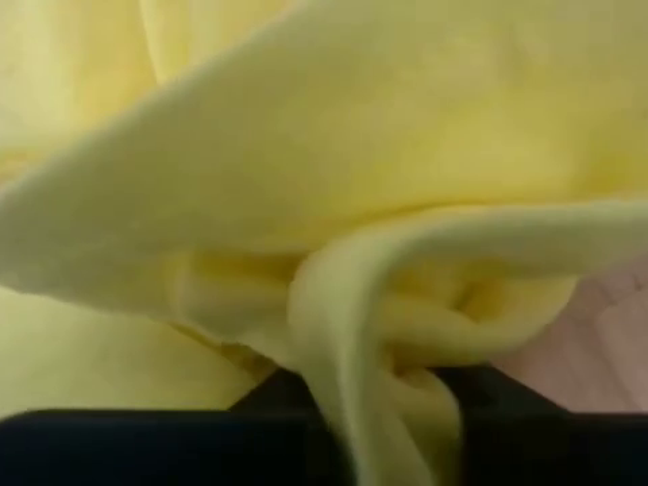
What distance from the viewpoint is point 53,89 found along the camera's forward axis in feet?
0.335

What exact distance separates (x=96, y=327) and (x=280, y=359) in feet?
0.164

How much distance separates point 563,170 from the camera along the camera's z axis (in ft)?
0.281

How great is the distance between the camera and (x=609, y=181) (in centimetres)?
8.5

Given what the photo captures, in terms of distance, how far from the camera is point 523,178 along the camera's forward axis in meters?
0.086

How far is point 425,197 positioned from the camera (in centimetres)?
8.7

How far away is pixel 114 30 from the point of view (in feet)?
0.321

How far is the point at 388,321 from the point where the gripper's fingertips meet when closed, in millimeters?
32

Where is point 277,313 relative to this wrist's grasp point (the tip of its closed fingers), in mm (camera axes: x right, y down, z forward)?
(-22, -6, -23)

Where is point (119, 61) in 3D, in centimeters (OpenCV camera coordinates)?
(-4.5, -4.0, 9.8)

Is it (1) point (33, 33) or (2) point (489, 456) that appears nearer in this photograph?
(2) point (489, 456)

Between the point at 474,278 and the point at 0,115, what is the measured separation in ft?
0.380

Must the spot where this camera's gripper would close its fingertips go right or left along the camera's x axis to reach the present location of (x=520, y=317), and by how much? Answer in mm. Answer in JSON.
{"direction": "right", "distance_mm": 26}

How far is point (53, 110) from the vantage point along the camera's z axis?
4.02 inches

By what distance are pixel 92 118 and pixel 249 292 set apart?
54 mm

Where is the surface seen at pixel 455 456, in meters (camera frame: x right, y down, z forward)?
(0.019, 0.031, 0.063)

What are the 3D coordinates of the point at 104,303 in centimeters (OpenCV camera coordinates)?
(-4.7, 1.3, 9.5)

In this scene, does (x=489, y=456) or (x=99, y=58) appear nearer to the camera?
(x=489, y=456)

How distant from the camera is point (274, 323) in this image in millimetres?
86

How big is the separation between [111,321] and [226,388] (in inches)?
1.36

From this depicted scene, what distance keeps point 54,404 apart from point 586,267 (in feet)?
0.393

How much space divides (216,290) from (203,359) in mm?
22

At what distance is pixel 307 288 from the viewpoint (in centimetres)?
8.2

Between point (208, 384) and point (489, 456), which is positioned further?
point (208, 384)
